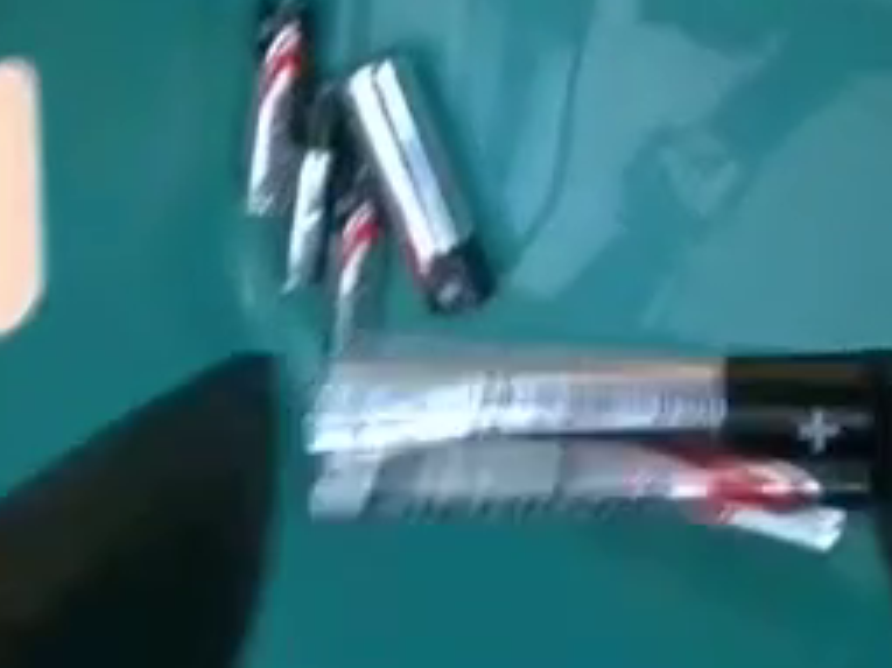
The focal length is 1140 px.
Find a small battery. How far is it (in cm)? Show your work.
Pixel: (390, 117)
Edge pixels: (367, 63), (466, 310)
Apparent size = sqrt((466 - 367)**2 + (310 - 63)**2) = 266 px
True size ~ 5.1 cm
Depth = focal length * true size / apparent size = 1140 * 5.1 / 266 = 21.9 cm
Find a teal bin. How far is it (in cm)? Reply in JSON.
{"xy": [816, 99], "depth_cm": 18.9}
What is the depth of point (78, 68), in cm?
18.5
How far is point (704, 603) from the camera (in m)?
0.221
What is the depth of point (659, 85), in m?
0.197
